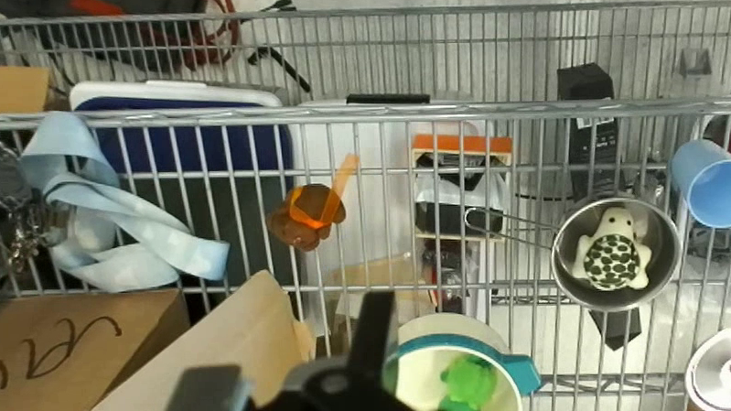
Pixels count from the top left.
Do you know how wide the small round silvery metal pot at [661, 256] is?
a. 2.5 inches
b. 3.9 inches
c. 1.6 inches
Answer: b. 3.9 inches
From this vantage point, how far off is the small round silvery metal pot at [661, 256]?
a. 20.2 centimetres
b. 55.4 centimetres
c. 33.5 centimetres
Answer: b. 55.4 centimetres
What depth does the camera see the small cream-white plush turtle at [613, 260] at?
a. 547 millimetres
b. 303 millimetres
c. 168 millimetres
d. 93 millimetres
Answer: a. 547 millimetres
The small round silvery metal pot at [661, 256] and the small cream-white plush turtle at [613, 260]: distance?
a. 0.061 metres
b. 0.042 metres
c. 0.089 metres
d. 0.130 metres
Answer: b. 0.042 metres
